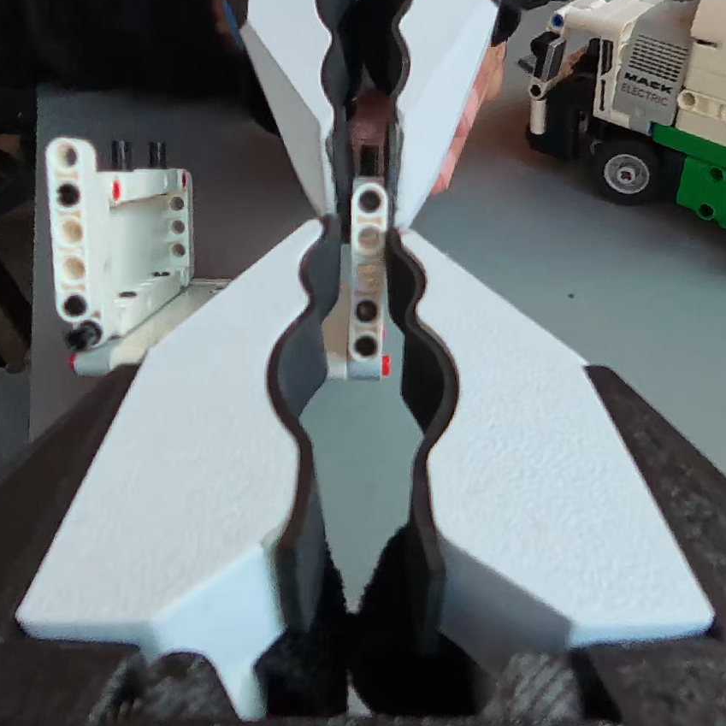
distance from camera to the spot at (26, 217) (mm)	1569
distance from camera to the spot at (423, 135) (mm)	154
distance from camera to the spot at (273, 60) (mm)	163
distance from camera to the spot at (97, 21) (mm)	352
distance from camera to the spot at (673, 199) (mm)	276
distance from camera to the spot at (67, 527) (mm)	75
